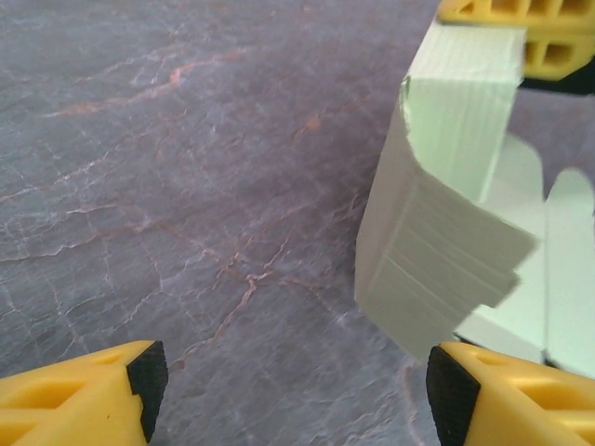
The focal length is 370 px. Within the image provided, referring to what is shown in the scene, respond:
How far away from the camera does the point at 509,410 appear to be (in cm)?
6.1

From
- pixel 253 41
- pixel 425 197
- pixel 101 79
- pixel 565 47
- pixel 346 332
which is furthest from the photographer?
pixel 253 41

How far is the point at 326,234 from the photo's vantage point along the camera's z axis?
232 millimetres

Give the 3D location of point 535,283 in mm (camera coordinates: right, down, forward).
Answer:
(171, 42, 256)

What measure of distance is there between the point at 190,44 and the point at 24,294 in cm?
24.4

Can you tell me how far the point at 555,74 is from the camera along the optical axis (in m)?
0.154

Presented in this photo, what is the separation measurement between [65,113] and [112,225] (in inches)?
3.70

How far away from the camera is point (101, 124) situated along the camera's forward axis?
0.235 meters

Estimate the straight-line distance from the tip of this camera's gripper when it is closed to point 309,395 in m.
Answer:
0.092

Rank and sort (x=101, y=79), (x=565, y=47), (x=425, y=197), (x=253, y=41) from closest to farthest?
(x=425, y=197), (x=565, y=47), (x=101, y=79), (x=253, y=41)

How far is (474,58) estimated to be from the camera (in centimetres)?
13.7

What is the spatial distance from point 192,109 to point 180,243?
117 mm

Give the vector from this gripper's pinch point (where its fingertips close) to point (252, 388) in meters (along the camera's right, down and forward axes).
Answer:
(-0.020, 0.041, 0.074)

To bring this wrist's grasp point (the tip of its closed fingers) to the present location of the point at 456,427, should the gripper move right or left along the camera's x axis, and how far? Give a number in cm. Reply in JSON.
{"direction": "right", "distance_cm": 3.4}

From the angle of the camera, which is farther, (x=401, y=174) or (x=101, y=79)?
(x=101, y=79)

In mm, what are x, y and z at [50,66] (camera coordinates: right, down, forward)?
(-170, -111, 254)

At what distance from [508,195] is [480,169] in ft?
0.670

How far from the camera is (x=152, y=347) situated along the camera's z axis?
0.086 metres

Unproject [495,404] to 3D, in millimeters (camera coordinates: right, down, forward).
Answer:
(36, 32, 65)

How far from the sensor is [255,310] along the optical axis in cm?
19.0

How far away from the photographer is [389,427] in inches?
6.81

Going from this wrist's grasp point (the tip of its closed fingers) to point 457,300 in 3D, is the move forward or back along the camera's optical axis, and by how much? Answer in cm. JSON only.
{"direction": "forward", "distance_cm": 2.8}

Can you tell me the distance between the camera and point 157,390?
89 mm

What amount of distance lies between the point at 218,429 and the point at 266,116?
216mm

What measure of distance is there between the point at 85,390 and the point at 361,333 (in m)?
0.155

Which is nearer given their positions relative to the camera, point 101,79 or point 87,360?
point 87,360

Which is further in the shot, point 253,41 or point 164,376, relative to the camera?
point 253,41
